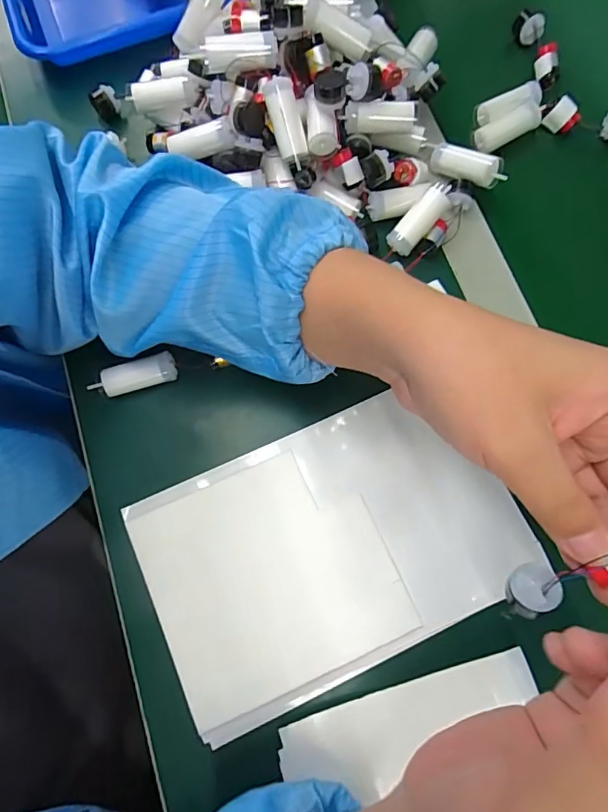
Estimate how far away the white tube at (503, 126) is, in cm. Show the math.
Opposite edges: (474, 145), (542, 109)
Physical size ≈ 6.1 cm
Size in the image = √((542 - 474)² + (145 - 109)²) = 77 px
Focal length ≈ 480 px
Distance = focal length × physical size / size in the image = 480 × 6.1 / 77 = 38.0 cm
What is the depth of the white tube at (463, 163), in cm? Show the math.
Opposite edges: (430, 156), (507, 178)
Physical size ≈ 6.0 cm
Size in the image = √((507 - 430)² + (178 - 156)²) = 80 px
Distance = focal length × physical size / size in the image = 480 × 6.0 / 80 = 36.0 cm
